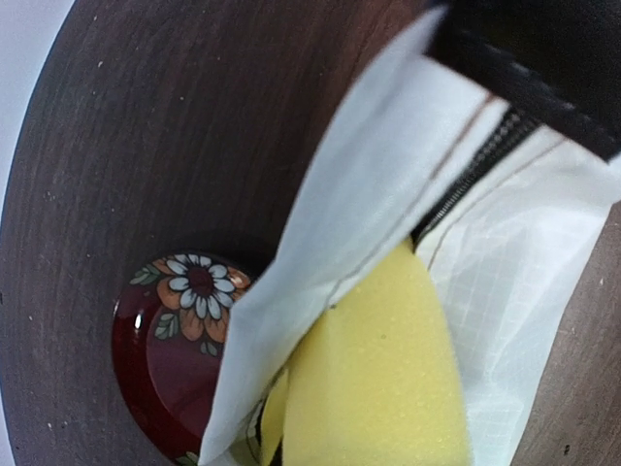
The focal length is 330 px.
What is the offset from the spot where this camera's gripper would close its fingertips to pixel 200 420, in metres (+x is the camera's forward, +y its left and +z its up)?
(0.093, 0.080, -0.066)

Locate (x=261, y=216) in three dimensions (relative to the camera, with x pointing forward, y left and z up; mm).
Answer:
(182, 33, 15)

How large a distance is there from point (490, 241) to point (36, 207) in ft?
1.31

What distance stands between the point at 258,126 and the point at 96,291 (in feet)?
0.61

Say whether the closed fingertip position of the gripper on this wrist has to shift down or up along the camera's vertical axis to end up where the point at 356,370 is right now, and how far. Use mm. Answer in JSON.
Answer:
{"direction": "up", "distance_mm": 30}

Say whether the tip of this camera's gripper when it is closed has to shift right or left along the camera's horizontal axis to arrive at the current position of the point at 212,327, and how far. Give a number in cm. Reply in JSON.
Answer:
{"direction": "left", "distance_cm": 6.4}

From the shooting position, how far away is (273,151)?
0.18 meters

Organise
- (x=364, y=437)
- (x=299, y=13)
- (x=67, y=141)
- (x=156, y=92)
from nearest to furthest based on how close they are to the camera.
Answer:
(x=364, y=437), (x=299, y=13), (x=156, y=92), (x=67, y=141)

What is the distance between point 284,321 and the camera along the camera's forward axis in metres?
0.07

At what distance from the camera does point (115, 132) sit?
219mm

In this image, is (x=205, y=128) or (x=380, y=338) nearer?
(x=380, y=338)

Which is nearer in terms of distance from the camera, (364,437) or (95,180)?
(364,437)

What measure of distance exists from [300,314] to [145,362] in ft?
0.61

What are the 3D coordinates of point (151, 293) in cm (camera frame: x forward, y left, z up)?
(19.1, 10.8, -3.3)

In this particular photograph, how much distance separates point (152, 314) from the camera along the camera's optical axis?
0.635 feet

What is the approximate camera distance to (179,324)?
0.620 feet

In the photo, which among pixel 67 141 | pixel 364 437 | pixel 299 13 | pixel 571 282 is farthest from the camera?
pixel 67 141

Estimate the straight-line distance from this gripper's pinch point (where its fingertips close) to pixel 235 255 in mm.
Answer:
115

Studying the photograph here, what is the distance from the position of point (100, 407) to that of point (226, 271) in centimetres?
21.1

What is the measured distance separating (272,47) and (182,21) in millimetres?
96

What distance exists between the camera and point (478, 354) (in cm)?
13.3

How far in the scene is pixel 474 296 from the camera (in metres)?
0.14

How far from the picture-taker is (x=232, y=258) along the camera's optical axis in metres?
0.19

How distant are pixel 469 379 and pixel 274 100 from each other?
184 millimetres

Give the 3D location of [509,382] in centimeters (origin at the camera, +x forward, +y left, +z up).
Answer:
(13.3, -9.4, -6.9)

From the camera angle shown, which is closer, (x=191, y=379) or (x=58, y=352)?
(x=191, y=379)

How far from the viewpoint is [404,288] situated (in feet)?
0.25
